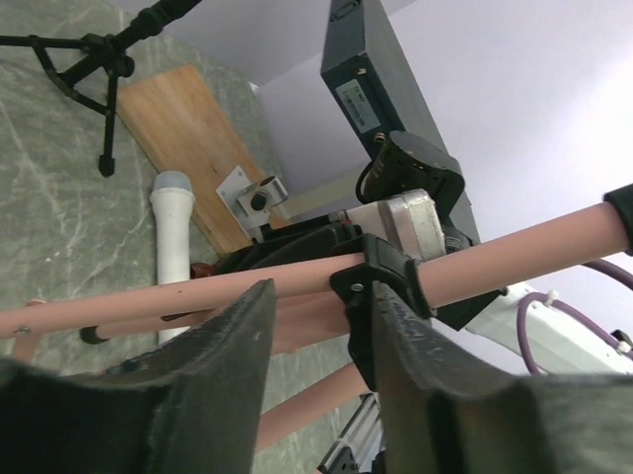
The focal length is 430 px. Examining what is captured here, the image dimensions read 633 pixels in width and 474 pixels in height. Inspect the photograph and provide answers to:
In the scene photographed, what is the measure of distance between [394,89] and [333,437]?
56.0 cm

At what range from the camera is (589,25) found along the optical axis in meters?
0.705

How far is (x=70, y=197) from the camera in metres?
0.426

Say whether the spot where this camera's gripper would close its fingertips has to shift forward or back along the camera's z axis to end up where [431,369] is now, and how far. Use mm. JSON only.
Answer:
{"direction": "back", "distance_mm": 73}

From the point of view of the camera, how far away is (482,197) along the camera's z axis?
0.784 metres

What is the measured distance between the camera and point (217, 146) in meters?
0.673

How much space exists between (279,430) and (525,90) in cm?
76.6

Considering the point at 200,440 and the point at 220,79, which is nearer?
the point at 200,440

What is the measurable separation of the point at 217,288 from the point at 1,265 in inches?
10.63

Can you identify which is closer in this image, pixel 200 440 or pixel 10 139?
pixel 200 440

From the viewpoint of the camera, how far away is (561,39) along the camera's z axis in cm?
72.3

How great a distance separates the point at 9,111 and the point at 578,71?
32.22 inches

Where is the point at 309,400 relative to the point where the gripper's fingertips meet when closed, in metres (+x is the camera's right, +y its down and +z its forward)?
(-0.005, 0.053, 0.037)

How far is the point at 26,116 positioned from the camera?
1.363 ft

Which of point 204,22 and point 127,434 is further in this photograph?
point 204,22

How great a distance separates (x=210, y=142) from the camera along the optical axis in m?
0.659

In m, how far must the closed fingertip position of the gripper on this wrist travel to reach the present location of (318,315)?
0.040

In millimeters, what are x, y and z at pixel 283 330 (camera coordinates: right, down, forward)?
(-15, 42, 195)

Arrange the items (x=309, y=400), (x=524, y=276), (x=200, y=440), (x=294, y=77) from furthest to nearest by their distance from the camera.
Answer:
(x=294, y=77) → (x=309, y=400) → (x=524, y=276) → (x=200, y=440)

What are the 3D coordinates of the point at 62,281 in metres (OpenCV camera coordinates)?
(-0.225, 0.040, 0.389)

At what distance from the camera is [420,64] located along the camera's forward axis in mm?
810

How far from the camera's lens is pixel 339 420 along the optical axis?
739 millimetres

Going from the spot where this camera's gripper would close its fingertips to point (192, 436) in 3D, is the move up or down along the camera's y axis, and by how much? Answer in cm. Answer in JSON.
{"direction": "down", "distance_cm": 2.0}

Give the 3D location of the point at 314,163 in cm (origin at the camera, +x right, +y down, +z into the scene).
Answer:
(-0.4, -15.6, 90.8)

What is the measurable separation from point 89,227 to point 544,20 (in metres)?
0.789

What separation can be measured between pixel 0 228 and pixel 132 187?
0.520 ft

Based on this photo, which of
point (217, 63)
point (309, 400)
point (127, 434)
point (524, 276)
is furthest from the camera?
point (217, 63)
